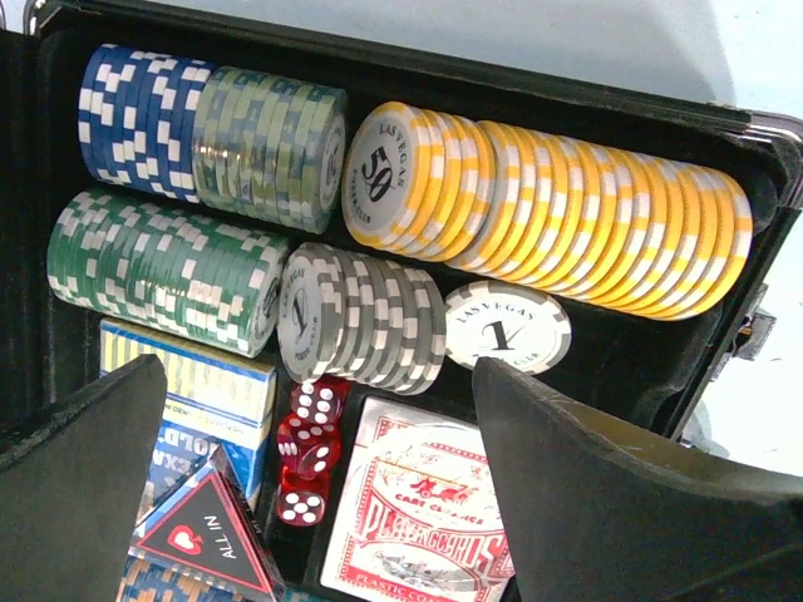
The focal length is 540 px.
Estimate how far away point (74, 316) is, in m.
0.186
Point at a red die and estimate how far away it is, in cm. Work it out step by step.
Position in the image: (301, 494)
Opposite edges: (276, 495), (325, 502)
Apparent span = √((325 - 276)² + (502 - 495)²) = 49 px
Actual span ≈ 1.8 cm
Distance = focal length × actual span / apparent span = 540 × 1.8 / 49 = 19.8 cm
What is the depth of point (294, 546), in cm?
21.4
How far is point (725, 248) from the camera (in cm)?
12.0
